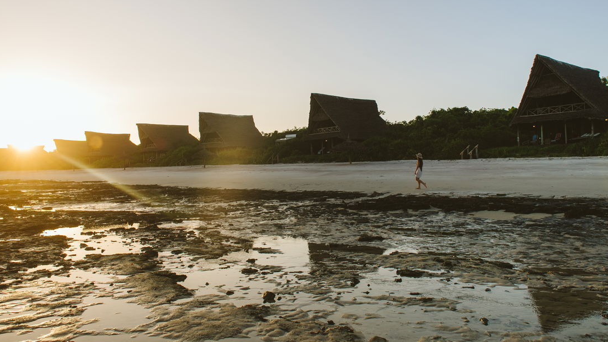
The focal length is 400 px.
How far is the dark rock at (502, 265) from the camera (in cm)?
428.5
